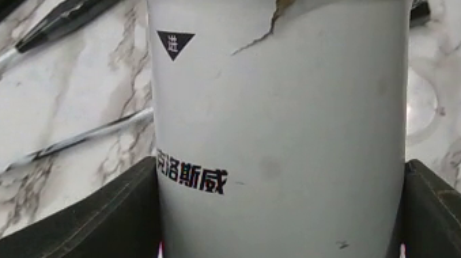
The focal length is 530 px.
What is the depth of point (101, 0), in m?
0.476
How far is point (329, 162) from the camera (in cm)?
10.8
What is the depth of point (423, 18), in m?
0.422
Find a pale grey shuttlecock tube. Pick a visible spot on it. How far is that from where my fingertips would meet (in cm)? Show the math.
Where the fingertips would meet: at (284, 174), depth: about 14.9 cm
Pale grey shuttlecock tube: at (276, 128), depth: about 10.4 cm
Ahead = object depth - fingertip depth = 10.4 - 14.9 = -4.5 cm
Right of the fingertips: about 0.1 cm
Down from the fingertips: about -1.5 cm
Distance = sqrt(ahead^2 + right^2 + down^2) = sqrt((-4.5)^2 + 0.1^2 + (-1.5)^2) = 4.7 cm
